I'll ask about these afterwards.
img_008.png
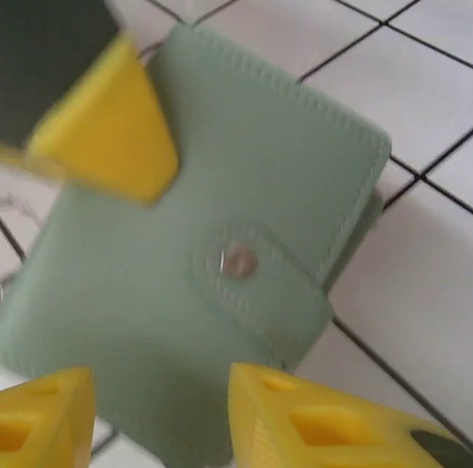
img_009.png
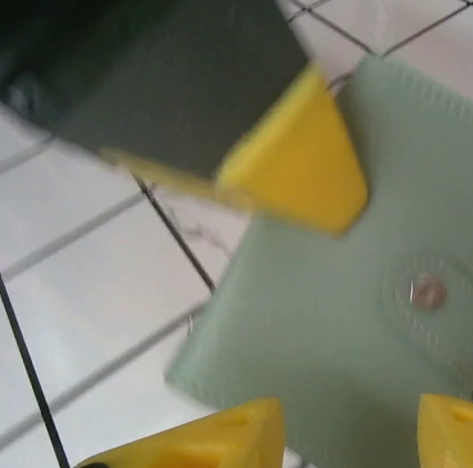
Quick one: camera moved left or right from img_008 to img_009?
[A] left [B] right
[A] left
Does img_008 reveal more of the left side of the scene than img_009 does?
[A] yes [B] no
[B] no
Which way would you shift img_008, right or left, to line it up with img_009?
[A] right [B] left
[A] right
